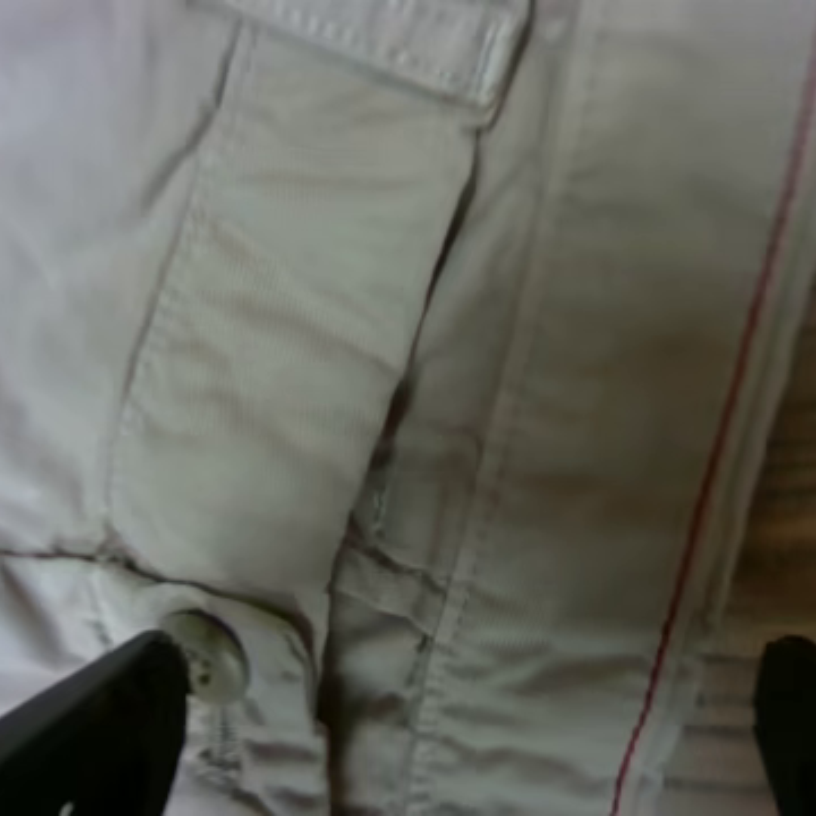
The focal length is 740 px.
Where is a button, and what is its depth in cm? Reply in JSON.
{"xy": [207, 642], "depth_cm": 13.1}
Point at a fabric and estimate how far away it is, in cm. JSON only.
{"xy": [277, 307], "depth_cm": 12.3}
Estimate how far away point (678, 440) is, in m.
0.112
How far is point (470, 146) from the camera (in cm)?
11.3
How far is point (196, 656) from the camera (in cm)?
13.1
